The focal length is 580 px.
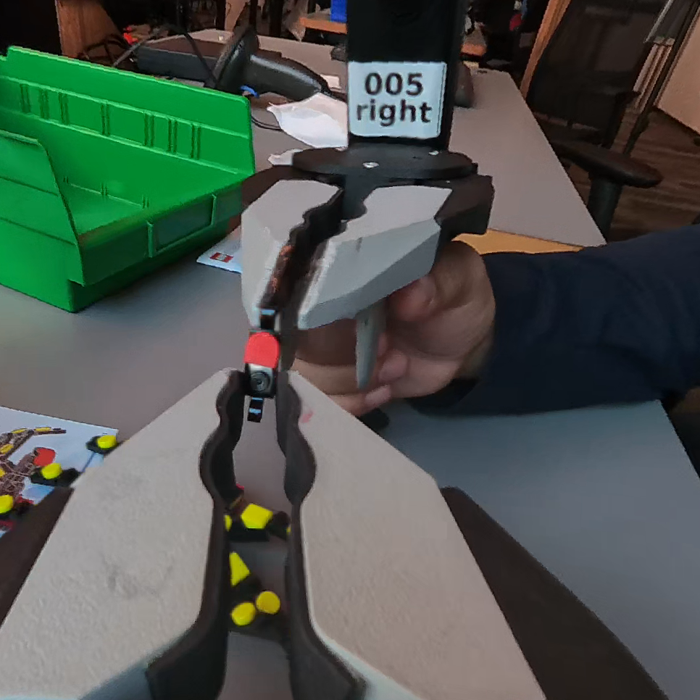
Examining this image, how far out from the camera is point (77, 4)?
925 millimetres

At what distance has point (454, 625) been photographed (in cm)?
7.1

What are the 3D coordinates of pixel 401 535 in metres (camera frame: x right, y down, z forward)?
(0.007, 0.028, 0.085)

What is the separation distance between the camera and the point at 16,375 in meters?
0.287

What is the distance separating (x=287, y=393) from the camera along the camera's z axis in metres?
0.121

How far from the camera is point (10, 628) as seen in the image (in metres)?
0.062

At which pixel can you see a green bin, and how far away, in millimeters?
(16, 157), 300 millimeters

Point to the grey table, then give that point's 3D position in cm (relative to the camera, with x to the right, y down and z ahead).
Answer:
(581, 488), at (11.0, 7.2, 30.2)

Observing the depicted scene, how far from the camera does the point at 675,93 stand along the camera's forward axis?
5.677 metres

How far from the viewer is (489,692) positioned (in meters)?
0.064

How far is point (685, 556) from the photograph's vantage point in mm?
275

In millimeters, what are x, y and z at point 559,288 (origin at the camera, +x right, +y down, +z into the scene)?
(108, -29, 347)
